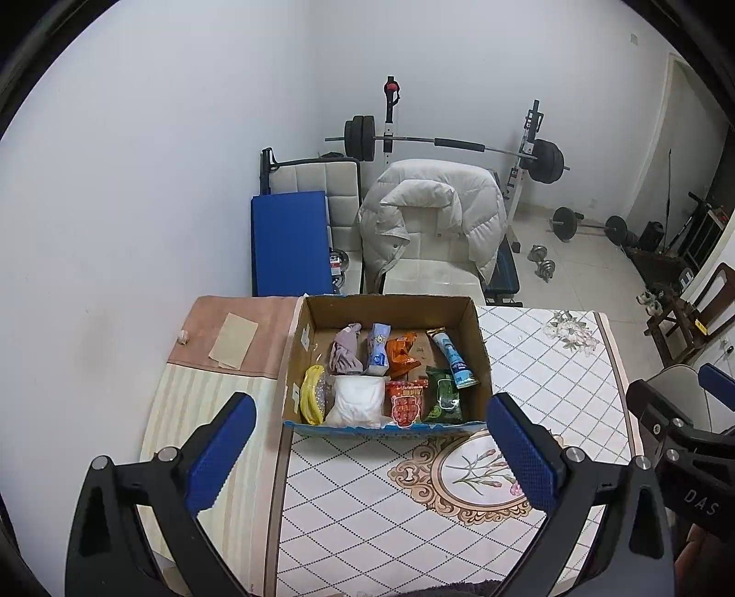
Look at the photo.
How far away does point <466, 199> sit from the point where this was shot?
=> 93.8 centimetres or so.
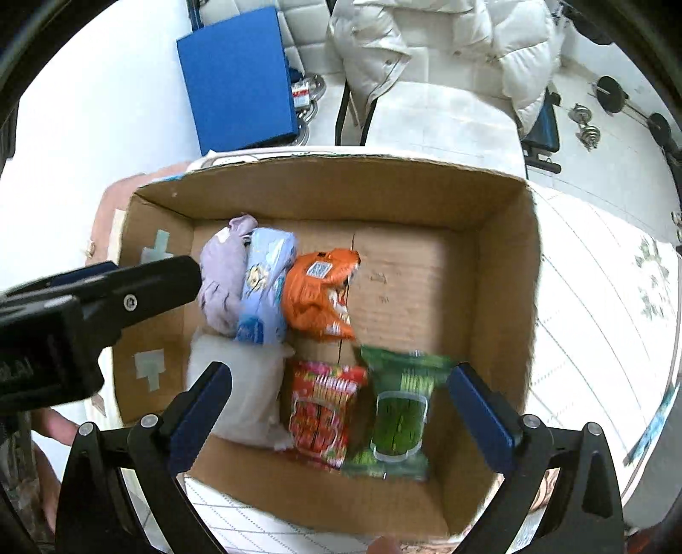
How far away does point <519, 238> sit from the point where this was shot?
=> 12.8 centimetres or so.
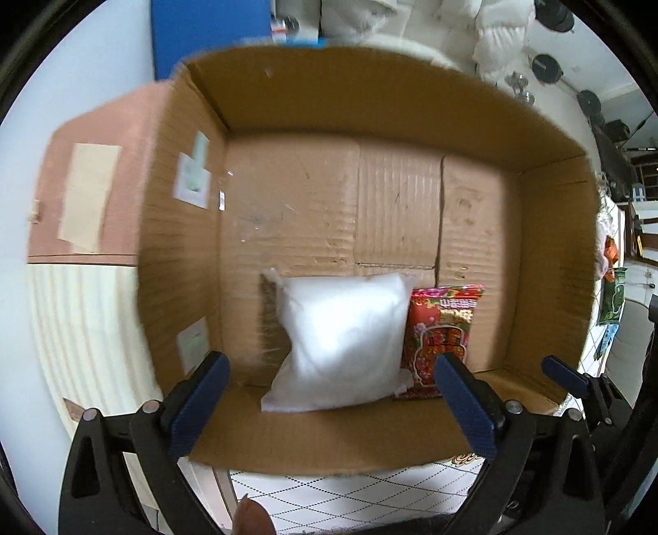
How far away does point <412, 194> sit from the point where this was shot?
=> 21.2 centimetres or so.
